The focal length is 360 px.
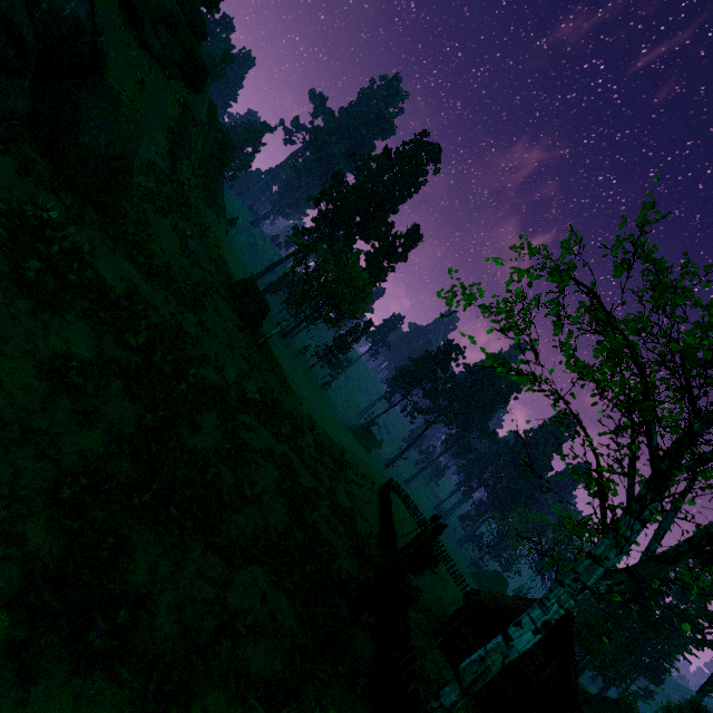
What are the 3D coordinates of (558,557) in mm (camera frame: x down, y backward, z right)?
(36241, -64250, 36442)

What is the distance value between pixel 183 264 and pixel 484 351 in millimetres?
16875

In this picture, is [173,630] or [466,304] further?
[466,304]

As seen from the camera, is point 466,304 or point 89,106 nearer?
point 466,304

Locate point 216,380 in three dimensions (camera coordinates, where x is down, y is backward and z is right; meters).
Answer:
(1.04, -15.44, -6.05)

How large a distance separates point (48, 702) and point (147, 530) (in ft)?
10.2

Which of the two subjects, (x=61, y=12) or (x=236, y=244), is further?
(x=236, y=244)

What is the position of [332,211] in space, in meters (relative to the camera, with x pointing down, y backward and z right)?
(-21.23, -52.06, -3.50)

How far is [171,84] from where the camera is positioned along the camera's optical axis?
22.5m

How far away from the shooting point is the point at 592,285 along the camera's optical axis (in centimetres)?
958

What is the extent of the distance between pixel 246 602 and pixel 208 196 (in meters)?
33.5

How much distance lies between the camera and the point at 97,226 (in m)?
14.1

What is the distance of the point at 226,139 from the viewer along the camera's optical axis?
34.9 meters

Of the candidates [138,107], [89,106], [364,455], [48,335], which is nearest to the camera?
[48,335]

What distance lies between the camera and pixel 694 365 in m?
8.85

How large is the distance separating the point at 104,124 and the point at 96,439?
1296cm

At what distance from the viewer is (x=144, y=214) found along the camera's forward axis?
58.4 feet

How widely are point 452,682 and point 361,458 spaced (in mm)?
32955

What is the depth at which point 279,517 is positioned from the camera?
11586 millimetres

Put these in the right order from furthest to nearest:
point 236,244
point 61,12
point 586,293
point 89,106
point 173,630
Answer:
point 236,244 > point 89,106 > point 61,12 > point 586,293 > point 173,630

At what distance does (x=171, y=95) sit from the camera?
23.0 meters

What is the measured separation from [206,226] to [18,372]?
27.9 metres

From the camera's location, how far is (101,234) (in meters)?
14.1
